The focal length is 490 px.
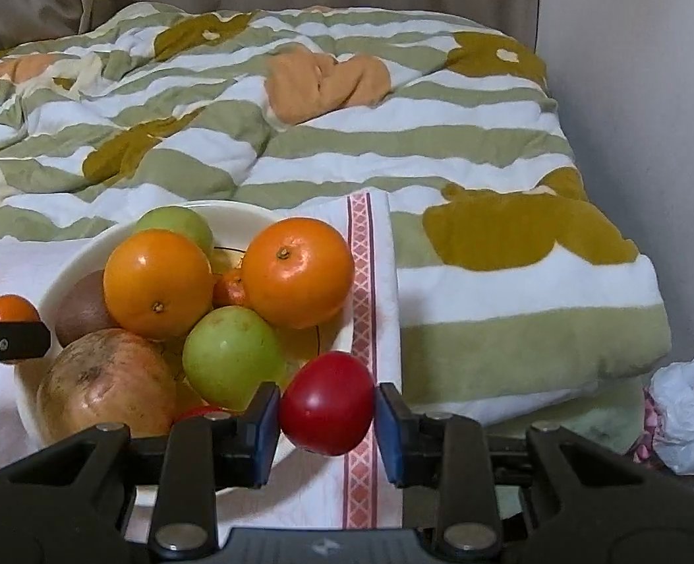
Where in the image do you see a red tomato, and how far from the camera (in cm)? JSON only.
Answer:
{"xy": [328, 404], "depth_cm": 13.5}

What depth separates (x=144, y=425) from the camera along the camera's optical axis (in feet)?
0.67

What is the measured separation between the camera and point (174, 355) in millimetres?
250

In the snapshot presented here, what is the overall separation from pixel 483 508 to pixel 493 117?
30.00 inches

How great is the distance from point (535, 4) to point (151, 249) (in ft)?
4.01

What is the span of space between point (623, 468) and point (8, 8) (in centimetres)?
160.3

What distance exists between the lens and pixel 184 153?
0.65 meters

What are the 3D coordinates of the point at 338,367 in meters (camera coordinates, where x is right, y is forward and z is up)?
(-0.002, 0.143, -0.025)

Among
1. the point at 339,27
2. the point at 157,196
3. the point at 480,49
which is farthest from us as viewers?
the point at 339,27

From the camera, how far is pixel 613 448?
0.52 metres

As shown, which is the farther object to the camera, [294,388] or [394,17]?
[394,17]

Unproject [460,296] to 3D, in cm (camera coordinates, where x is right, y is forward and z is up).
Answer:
(10.7, 45.6, -1.4)

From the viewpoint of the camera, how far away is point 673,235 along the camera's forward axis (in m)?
0.65

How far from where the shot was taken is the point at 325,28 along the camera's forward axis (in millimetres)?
1010

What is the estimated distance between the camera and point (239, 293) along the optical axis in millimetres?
273

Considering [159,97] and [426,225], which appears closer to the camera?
[426,225]

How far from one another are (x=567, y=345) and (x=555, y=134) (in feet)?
1.42

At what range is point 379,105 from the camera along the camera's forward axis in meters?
0.79
